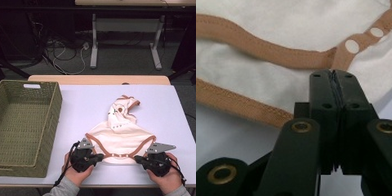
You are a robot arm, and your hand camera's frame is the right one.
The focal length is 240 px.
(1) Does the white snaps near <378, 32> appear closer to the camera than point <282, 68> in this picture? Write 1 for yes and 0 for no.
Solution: 0
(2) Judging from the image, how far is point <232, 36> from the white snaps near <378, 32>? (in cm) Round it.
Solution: It's about 10 centimetres.
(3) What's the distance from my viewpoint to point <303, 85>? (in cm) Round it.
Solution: Its depth is about 12 centimetres.
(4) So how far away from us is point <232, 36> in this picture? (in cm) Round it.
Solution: 12 centimetres, roughly.
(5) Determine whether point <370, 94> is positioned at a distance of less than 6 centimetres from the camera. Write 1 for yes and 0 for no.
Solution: 0
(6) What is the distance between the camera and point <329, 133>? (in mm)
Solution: Estimated at 81 millimetres.
